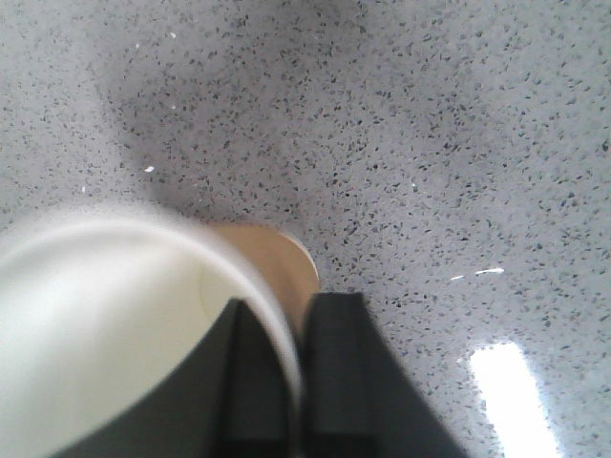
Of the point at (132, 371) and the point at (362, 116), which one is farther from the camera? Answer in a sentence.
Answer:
Of the point at (362, 116) and the point at (132, 371), the one sitting further away is the point at (362, 116).
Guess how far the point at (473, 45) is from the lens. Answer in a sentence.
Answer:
The point at (473, 45) lies at roughly 212 mm from the camera.
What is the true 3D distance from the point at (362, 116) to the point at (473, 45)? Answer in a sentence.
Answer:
Going straight from the point at (362, 116) to the point at (473, 45) covers 57 mm.
